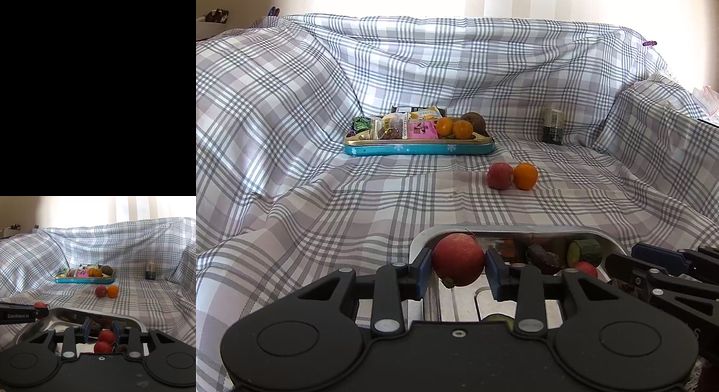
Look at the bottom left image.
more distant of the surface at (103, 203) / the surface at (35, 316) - The surface at (103, 203).
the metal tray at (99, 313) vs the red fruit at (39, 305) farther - The metal tray.
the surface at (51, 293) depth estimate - 410 mm.
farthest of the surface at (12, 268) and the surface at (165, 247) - The surface at (165, 247).
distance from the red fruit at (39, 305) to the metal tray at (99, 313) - 139 mm.
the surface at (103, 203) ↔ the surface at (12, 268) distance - 643 mm.
